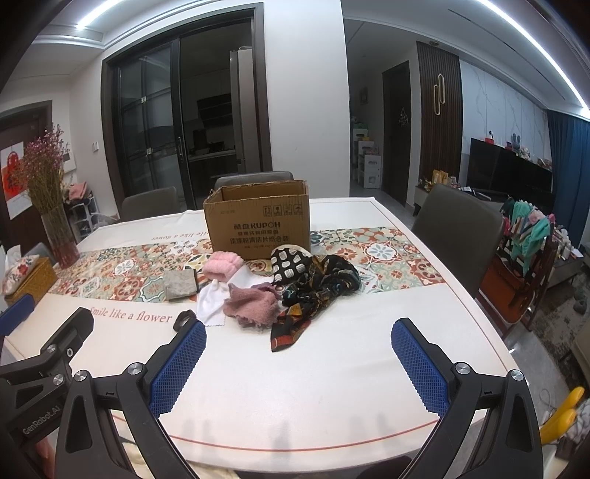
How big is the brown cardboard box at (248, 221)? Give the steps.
Actual size ≈ 22.7 cm
Edge pixels: (207, 225), (309, 217)
Apparent size = sqrt((309 - 207)^2 + (225 - 217)^2) = 102 px
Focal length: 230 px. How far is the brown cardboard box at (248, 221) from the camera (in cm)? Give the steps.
Distance = focal length * actual size / apparent size = 230 * 22.7 / 102 = 51.2 cm
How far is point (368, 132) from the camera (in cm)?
370.4
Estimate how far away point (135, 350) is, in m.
0.300
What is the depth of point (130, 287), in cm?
45.4
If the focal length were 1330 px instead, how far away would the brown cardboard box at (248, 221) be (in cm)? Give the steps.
Distance = focal length * actual size / apparent size = 1330 * 22.7 / 102 = 296.0 cm
